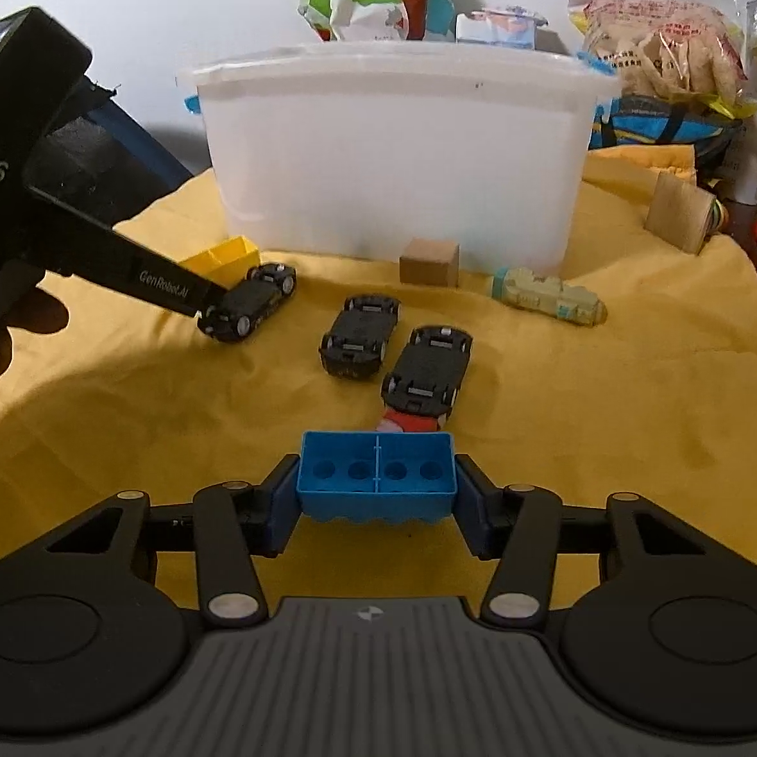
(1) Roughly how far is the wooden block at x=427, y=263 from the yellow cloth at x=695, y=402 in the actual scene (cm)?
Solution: 16.4
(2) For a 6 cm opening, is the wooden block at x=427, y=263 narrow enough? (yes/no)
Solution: yes
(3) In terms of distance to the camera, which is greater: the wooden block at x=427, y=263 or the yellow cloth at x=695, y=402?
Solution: wooden block
